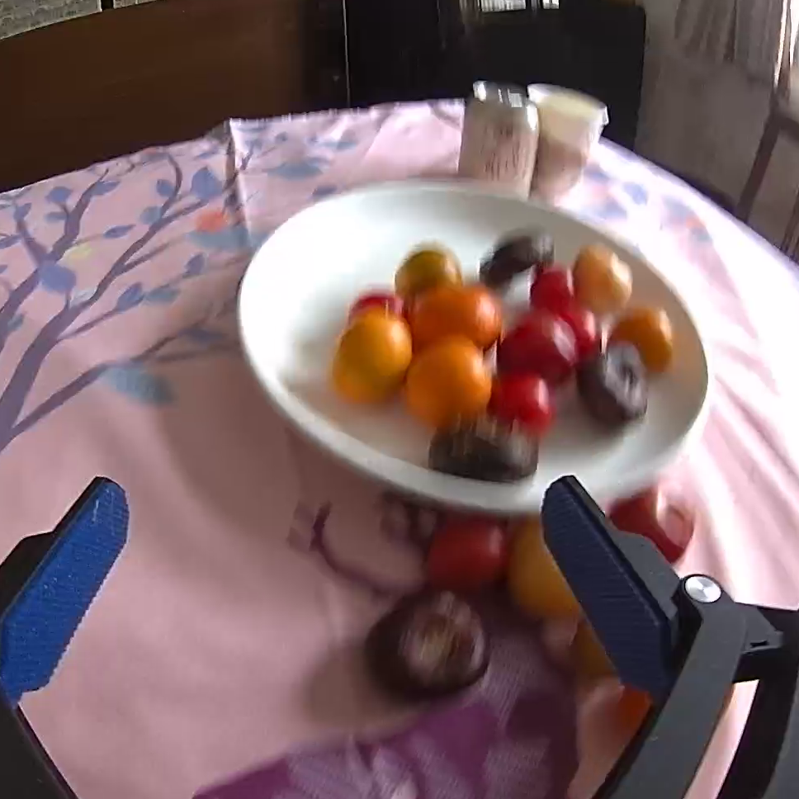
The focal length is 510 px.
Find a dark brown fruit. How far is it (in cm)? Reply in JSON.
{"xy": [425, 649], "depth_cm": 14.0}
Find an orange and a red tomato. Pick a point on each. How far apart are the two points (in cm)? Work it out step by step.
Orange: pixel (448, 384), depth ≈ 20.4 cm
Red tomato: pixel (466, 555), depth ≈ 16.2 cm
Difference across the image ≈ 5.7 cm
Depth difference = 20.4 − 16.2 = 4.2 cm
Distance = √(difference across the image² + depth difference²) = √(5.7² + 4.2²) = 7.1 cm
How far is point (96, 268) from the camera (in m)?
0.34
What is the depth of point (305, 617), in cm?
16.7
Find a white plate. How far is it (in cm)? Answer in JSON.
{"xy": [342, 246], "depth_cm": 31.5}
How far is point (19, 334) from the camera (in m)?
0.28
